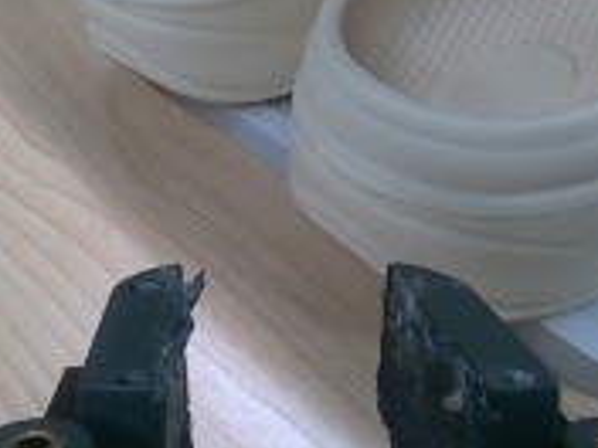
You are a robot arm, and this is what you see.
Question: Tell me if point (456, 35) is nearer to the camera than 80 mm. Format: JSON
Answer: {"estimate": false}

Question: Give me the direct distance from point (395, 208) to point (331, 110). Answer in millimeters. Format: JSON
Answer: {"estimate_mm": 24}

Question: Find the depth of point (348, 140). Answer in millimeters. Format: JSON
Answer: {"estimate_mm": 151}

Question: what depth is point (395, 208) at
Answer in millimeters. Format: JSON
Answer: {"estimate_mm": 151}

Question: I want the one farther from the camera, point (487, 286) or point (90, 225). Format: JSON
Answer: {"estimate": "point (90, 225)"}

